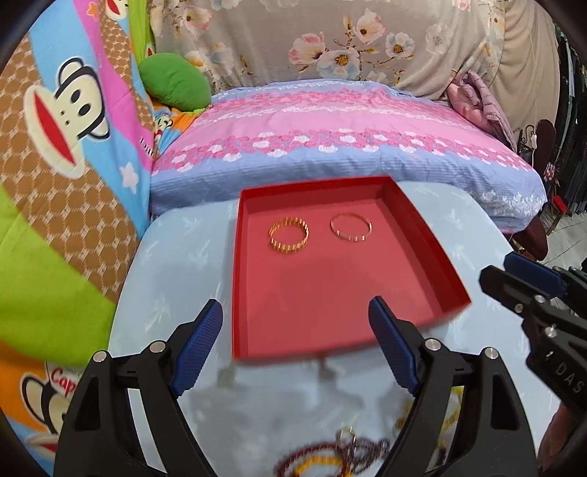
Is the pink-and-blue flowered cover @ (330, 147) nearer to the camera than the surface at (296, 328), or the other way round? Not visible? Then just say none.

surface at (296, 328)

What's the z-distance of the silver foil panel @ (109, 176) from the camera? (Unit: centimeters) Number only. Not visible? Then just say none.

none

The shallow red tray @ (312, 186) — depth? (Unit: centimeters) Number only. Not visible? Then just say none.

33.7

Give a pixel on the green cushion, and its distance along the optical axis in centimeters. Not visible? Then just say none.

(176, 83), 58.6 cm

